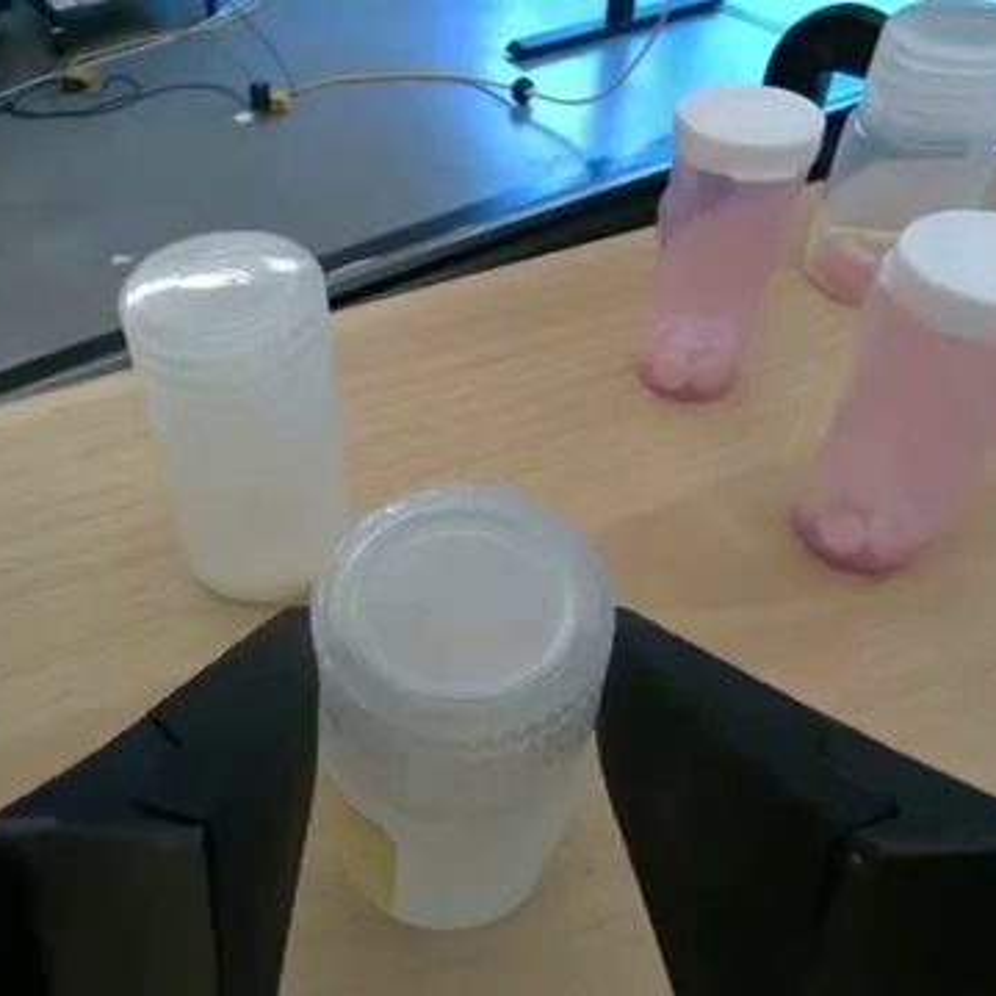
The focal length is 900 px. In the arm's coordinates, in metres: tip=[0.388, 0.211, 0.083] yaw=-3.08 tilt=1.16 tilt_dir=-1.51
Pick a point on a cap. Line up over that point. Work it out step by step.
Cap: pixel (352, 679)
Going straight down, the gripper lands at: (455, 662)
Error right in the image: about -0.013 m
Error up in the image: about -0.013 m
Image right, in the arm's axes = (cos(yaw), sin(yaw)) = (cos(-3.08), sin(-3.08)) = (-0.998, -0.062)
Image up, in the arm's axes = (-sin(yaw), cos(yaw)) = (0.062, -0.998)
Move = error right * image right + error up * image up = -0.013 * (-0.998, -0.062) + (-0.013) * (0.062, -0.998) = (0.012, 0.014) m
Goal = tip + move = (0.388, 0.211) + (0.012, 0.014) = (0.400, 0.225) m
Distance to move = sqrt(0.012^2 + 0.014^2) = 0.018 m
Lined up before moving (within 0.02 m)? 0.018 < 0.02, so yes
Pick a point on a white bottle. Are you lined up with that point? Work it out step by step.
White bottle: pixel (228, 416)
Going straight down, the gripper lands at: (455, 662)
Error right in the image: about -0.033 m
Error up in the image: about 0.044 m
Image right, in the arm's axes = (cos(yaw), sin(yaw)) = (cos(-3.08), sin(-3.08)) = (-0.998, -0.062)
Image up, in the arm's axes = (-sin(yaw), cos(yaw)) = (0.062, -0.998)
Move = error right * image right + error up * image up = -0.033 * (-0.998, -0.062) + 0.044 * (0.062, -0.998) = (0.036, -0.042) m
Goal = tip + move = (0.388, 0.211) + (0.036, -0.042) = (0.424, 0.169) m
Distance to move = sqrt(0.036^2 + (-0.042)^2) = 0.055 m
Lined up (within 0.02 m)? 0.055 >= 0.02, so no
